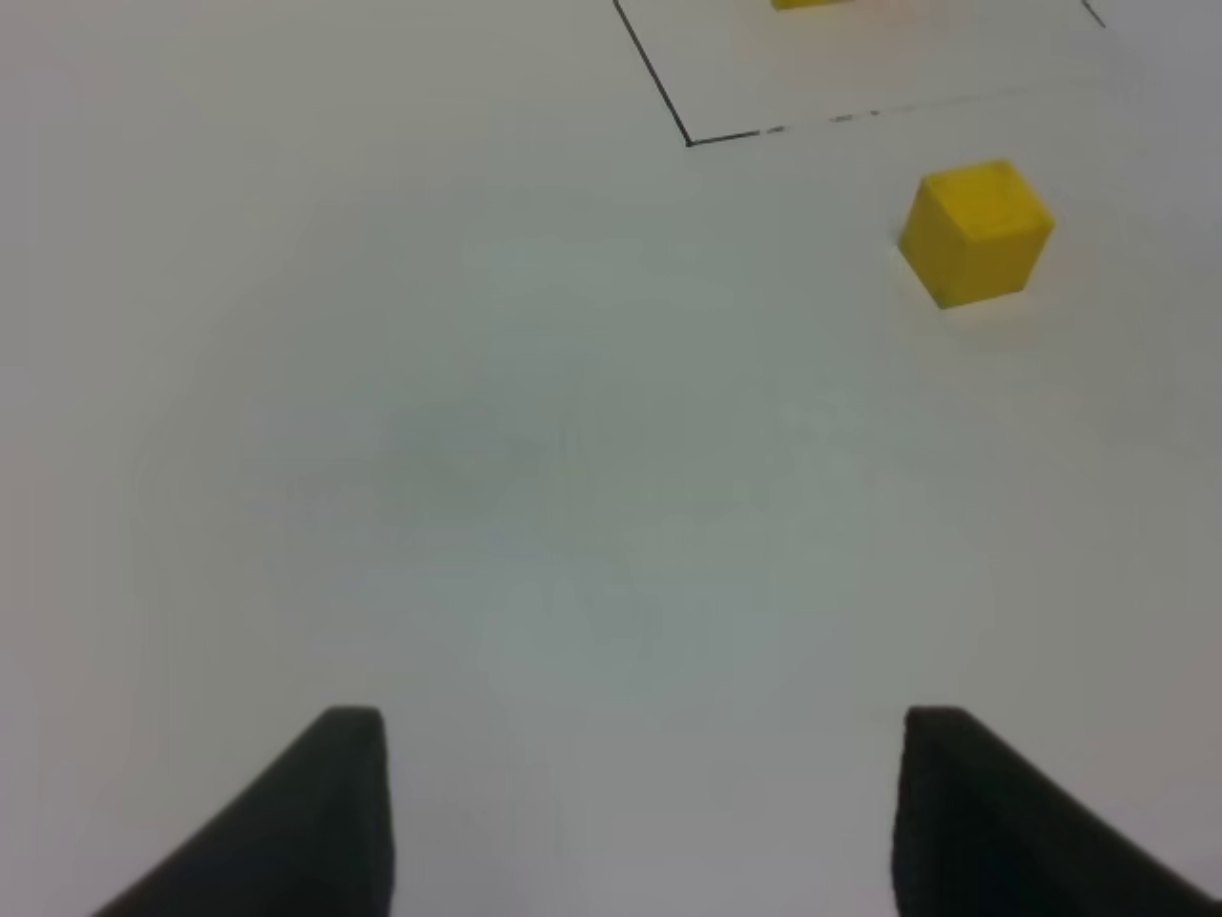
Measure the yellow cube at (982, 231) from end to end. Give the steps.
True size ≈ 6.0 cm
Edge pixels: (900, 250), (1051, 216)
Size in pixels = sqrt((1051 - 900)^2 + (250 - 216)^2) = 155 px
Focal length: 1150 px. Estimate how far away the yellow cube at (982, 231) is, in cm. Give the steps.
Depth = focal length * true size / size in pixels = 1150 * 6.0 / 155 = 44.5 cm
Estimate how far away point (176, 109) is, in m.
0.534
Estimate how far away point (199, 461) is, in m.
0.411
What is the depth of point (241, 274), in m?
0.471
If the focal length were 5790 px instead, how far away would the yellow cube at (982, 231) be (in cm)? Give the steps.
Depth = focal length * true size / size in pixels = 5790 * 6.0 / 155 = 224.1 cm
